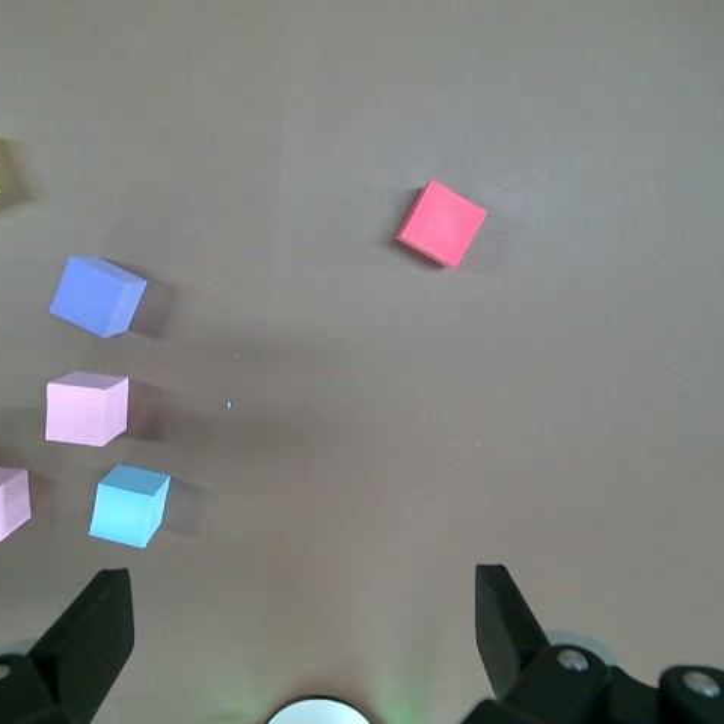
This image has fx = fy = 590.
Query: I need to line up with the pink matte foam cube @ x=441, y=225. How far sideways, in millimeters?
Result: right: 106 millimeters
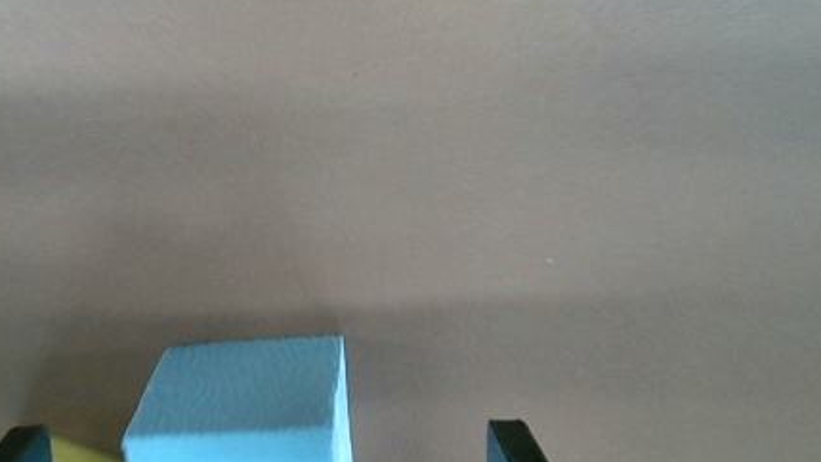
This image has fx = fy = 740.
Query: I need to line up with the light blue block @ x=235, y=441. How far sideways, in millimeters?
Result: left: 11 millimeters
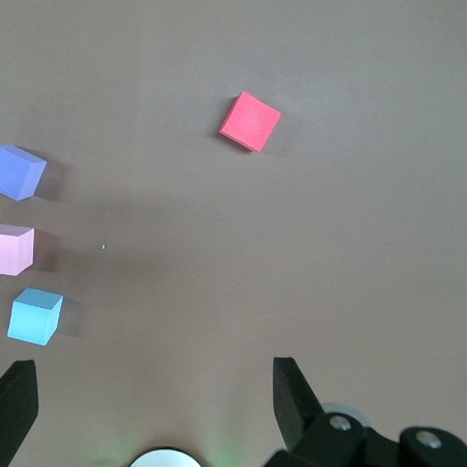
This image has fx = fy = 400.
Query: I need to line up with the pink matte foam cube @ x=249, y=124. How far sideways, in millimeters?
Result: right: 106 millimeters
